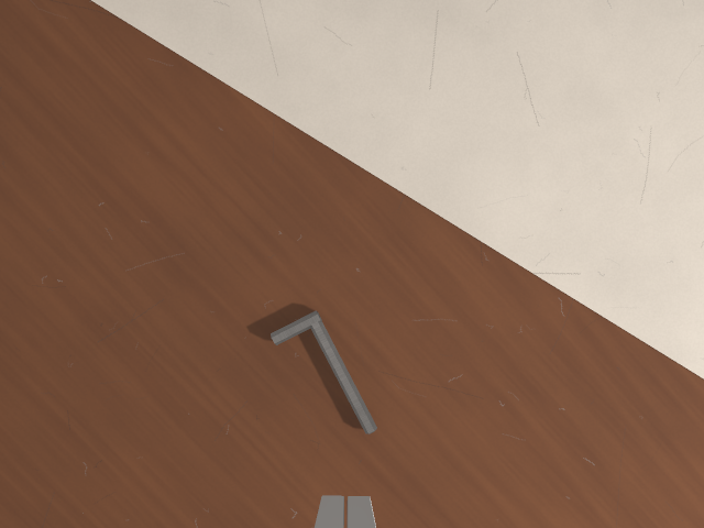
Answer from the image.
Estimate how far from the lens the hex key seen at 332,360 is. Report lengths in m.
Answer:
0.239 m.
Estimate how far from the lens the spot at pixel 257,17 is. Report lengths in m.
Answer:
0.233 m.
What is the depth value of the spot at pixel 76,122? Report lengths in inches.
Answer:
9.3 in.
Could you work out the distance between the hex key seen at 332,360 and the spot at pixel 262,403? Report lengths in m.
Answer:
0.030 m.
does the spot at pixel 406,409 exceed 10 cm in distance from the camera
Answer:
Yes.
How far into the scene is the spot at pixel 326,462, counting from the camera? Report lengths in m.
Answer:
0.246 m.
